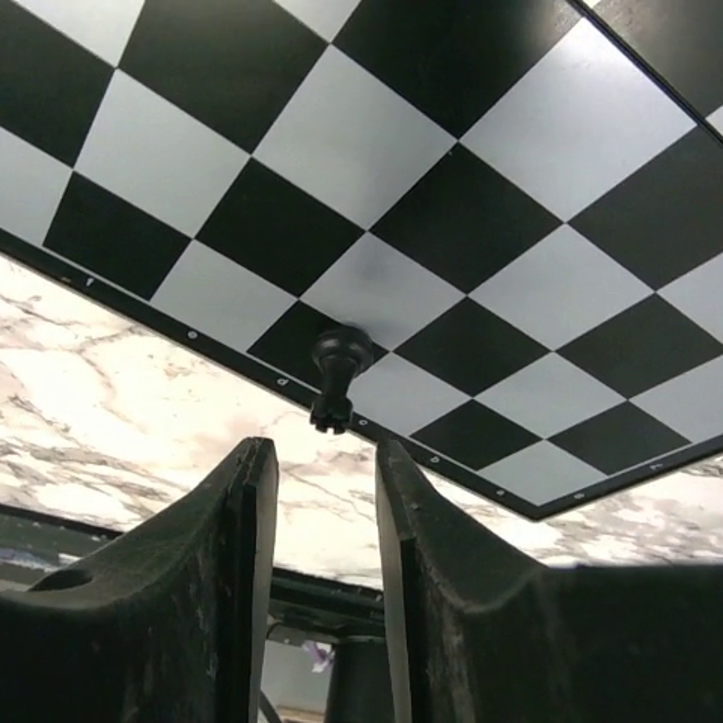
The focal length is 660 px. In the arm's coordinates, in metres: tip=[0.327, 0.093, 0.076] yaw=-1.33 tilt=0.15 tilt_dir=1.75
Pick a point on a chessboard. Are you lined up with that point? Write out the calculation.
Chessboard: pixel (624, 202)
Going straight down, the gripper lands at: (352, 311)
Offset right in the image ≈ 0.059 m
Offset up in the image ≈ 0.041 m
Image right, in the arm's axes = (cos(yaw), sin(yaw)) = (cos(-1.33), sin(-1.33)) = (0.238, -0.971)
Image up, in the arm's axes = (-sin(yaw), cos(yaw)) = (0.971, 0.238)
Move = offset right × image right + offset up × image up = 0.059 × (0.238, -0.971) + 0.041 × (0.971, 0.238) = (0.054, -0.048) m
Target = tip + move = (0.327, 0.093) + (0.054, -0.048) = (0.381, 0.045) m
Distance to move = √(0.054² + (-0.048)²) = 0.072 m
Lined up (within 0.02 m)? 0.072 ≥ 0.02, so no
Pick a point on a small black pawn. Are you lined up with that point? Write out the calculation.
Small black pawn: pixel (345, 347)
Going straight down, the gripper lands at: (352, 311)
Offset right in the image ≈ -0.002 m
Offset up in the image ≈ -0.011 m
Image right, in the arm's axes = (cos(yaw), sin(yaw)) = (cos(-1.33), sin(-1.33)) = (0.238, -0.971)
Image up, in the arm's axes = (-sin(yaw), cos(yaw)) = (0.971, 0.238)
Move = offset right × image right + offset up × image up = -0.002 × (0.238, -0.971) + (-0.011) × (0.971, 0.238) = (-0.011, -0.001) m
Target = tip + move = (0.327, 0.093) + (-0.011, -0.001) = (0.316, 0.092) m
Distance to move = √((-0.011)² + (-0.001)²) = 0.011 m
Lined up (within 0.02 m)? 0.011 < 0.02, so yes
